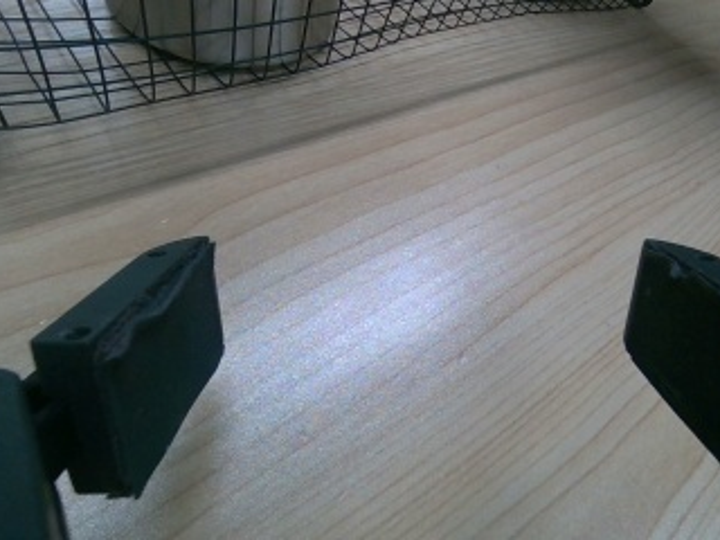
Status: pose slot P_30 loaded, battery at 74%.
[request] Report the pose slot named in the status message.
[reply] P_30
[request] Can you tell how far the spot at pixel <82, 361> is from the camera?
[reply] Maybe 0.064 m.
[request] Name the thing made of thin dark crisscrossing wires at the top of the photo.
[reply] a wire mesh basket
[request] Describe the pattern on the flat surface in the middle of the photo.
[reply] wavy wood grain lines
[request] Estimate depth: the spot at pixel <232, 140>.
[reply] Looks like 0.166 m.
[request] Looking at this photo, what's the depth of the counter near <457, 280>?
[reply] 0.154 m or so.
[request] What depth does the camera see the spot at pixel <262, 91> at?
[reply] About 0.182 m.
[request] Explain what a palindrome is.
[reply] A palindrome is a word or phrase that reads the same forwards and backwards.
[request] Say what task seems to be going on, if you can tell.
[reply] unclear; the open gripper holds nothing
